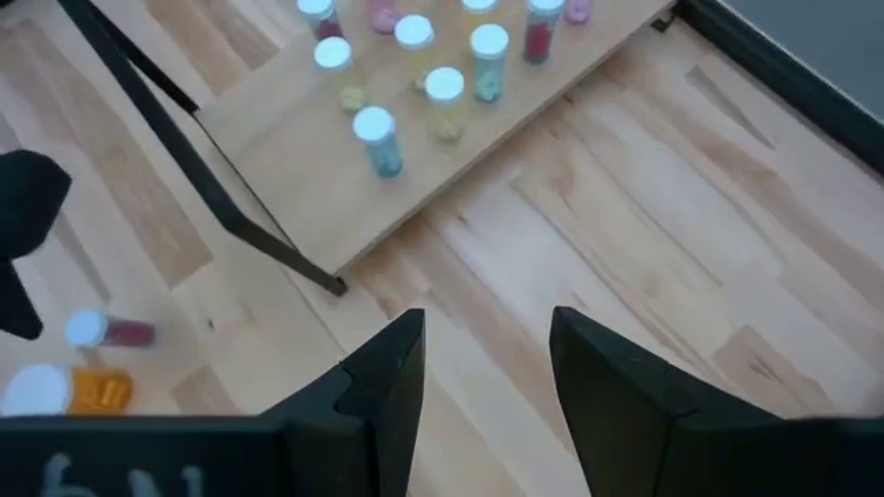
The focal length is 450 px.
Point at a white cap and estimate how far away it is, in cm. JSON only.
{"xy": [412, 29], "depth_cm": 32.4}
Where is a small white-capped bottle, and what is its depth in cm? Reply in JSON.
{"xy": [446, 82], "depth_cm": 31.0}
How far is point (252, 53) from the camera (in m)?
0.46
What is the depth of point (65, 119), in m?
0.44
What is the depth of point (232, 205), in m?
0.21
